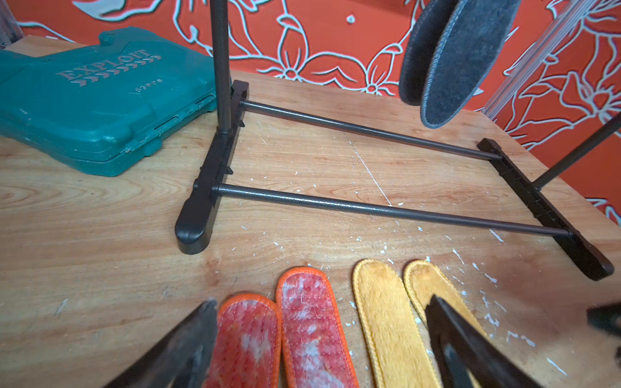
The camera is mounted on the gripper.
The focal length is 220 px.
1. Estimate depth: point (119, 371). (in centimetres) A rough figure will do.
about 15 centimeters
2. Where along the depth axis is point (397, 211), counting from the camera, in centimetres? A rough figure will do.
about 31 centimeters
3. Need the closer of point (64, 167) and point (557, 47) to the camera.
point (64, 167)
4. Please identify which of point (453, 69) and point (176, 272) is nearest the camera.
point (176, 272)
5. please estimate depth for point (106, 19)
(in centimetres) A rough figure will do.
about 38 centimeters
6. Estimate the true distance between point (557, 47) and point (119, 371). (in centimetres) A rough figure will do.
about 106 centimeters
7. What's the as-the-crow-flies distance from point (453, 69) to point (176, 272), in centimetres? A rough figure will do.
about 34 centimeters
